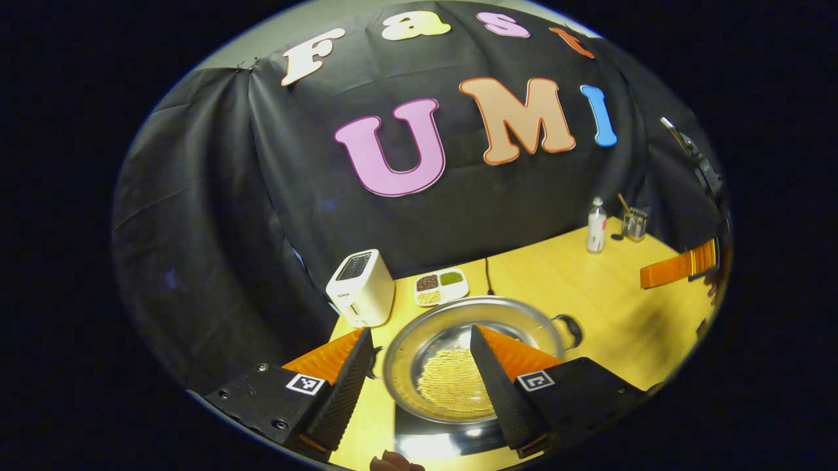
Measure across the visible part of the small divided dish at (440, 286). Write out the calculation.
Real span: about 15.9 cm
Edge pixels: (414, 294), (465, 279)
Span in pixels = sqrt((465 - 414)^2 + (294 - 279)^2) = 53 px
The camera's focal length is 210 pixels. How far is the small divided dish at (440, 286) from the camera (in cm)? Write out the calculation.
Distance from the camera = focal length * real span / span in pixels = 210 * 15.9 / 53 = 63.0 cm
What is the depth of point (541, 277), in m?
0.509
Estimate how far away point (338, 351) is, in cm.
9.6
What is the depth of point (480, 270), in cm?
63.2
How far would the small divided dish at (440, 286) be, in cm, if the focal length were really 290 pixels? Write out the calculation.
Distance from the camera = focal length * real span / span in pixels = 290 * 15.9 / 53 = 87.0 cm
